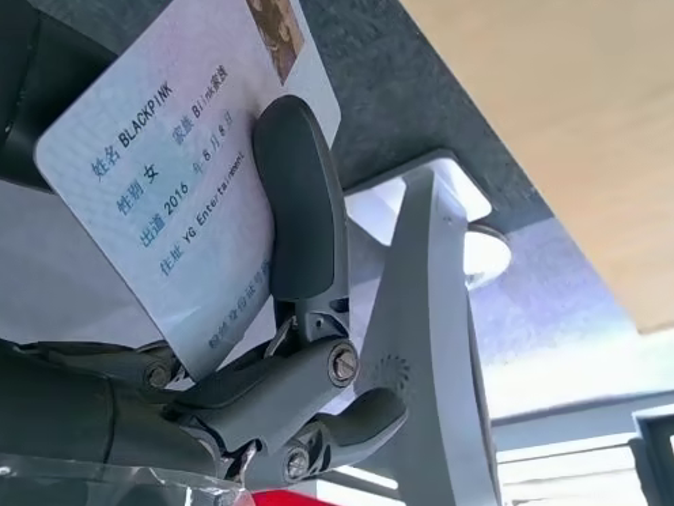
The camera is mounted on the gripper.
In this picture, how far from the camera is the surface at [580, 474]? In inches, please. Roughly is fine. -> ~129 inches
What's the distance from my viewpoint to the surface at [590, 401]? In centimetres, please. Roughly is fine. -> ~301 centimetres
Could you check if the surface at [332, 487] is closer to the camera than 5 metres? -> yep
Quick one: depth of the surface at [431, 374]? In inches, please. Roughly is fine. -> ~46 inches
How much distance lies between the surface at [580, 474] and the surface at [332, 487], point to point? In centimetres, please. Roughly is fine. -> ~140 centimetres
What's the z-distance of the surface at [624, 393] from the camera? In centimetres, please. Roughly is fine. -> ~292 centimetres
